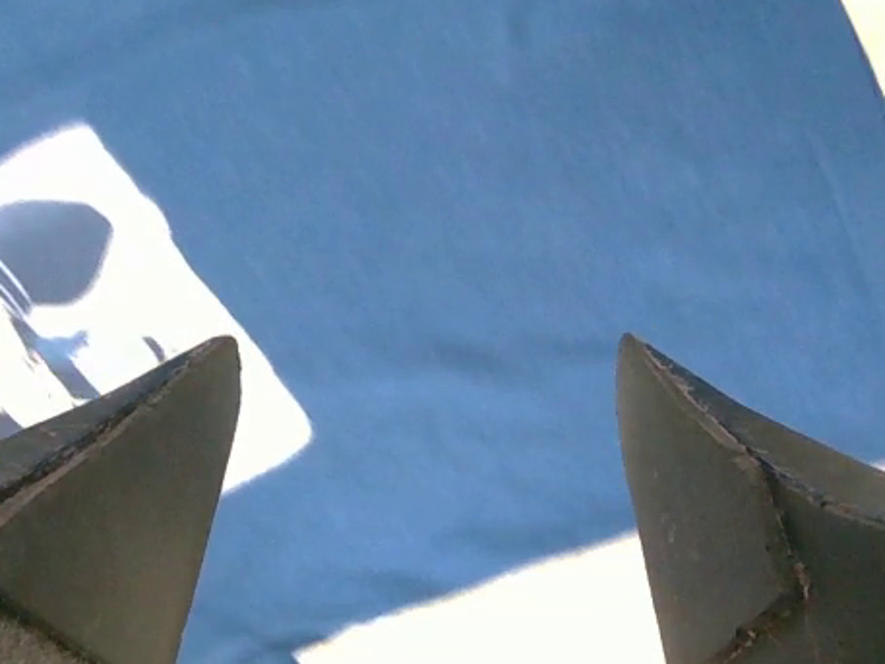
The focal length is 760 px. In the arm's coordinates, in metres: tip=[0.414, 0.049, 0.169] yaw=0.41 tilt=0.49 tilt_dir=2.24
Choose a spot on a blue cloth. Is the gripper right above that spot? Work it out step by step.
Blue cloth: pixel (481, 91)
Going straight down, the gripper lands at: (498, 151)
Gap right in the picture ≈ -0.007 m
Gap up in the picture ≈ 0.022 m
Picture right, in the arm's axes = (cos(yaw), sin(yaw)) = (cos(0.41), sin(0.41)) = (0.917, 0.399)
Picture up, in the arm's axes = (-sin(yaw), cos(yaw)) = (-0.399, 0.917)
Move = gap right × picture right + gap up × picture up = -0.007 × (0.917, 0.399) + 0.022 × (-0.399, 0.917) = (-0.015, 0.017) m
Goal = tip + move = (0.414, 0.049) + (-0.015, 0.017) = (0.399, 0.066) m
Length of the move = √((-0.015)² + 0.017²) = 0.023 m
Lined up (within 0.02 m)? 0.023 ≥ 0.02, so no
